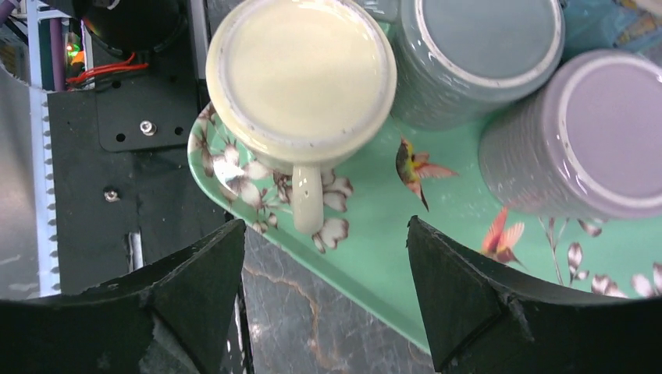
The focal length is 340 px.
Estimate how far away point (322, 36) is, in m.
0.180
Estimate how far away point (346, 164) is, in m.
0.259
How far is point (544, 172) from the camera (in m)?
0.198
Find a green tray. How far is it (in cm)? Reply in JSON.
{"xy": [596, 257], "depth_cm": 27.2}
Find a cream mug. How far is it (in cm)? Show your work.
Location: (302, 61)
Edge pixels: (242, 143), (388, 43)
Size in pixels = sqrt((388 - 242)^2 + (143 - 43)^2) = 177 px
True size: about 9.6 cm
Depth = focal length * true size / size in pixels = 340 * 9.6 / 177 = 18.4 cm
